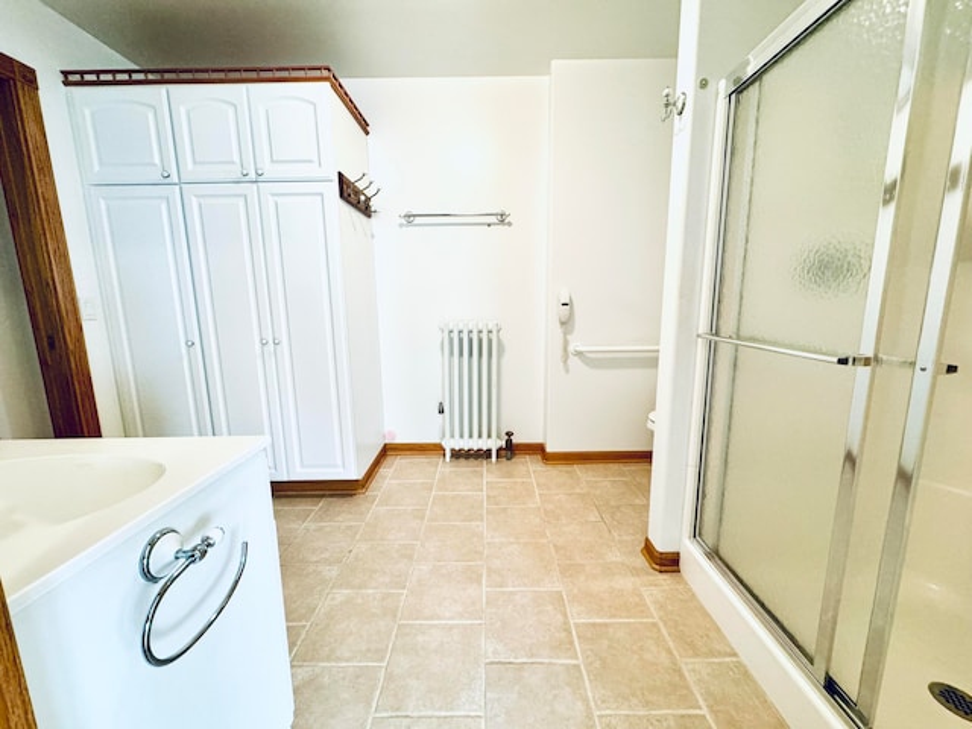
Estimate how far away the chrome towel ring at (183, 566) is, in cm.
56.2
